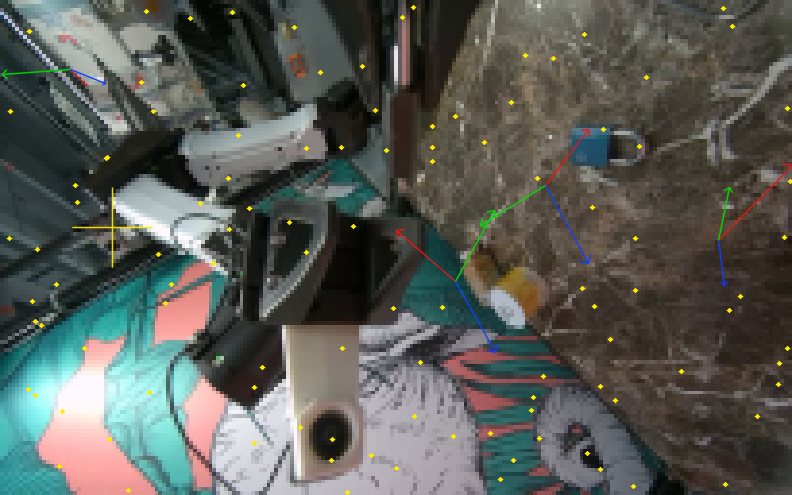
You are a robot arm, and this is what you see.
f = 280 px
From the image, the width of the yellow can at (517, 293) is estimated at 9 centimeters.
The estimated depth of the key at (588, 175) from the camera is 30 centimeters.
